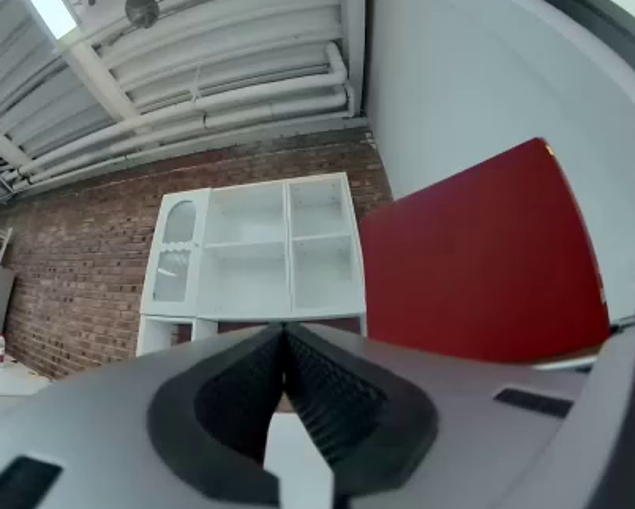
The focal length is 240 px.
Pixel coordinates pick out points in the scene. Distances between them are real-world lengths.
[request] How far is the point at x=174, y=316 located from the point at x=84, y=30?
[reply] Best guess: 6.4 ft.
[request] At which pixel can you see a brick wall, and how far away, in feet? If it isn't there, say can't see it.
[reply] x=90, y=275, 4.2 ft
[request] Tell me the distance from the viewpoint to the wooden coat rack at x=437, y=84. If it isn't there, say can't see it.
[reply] can't see it
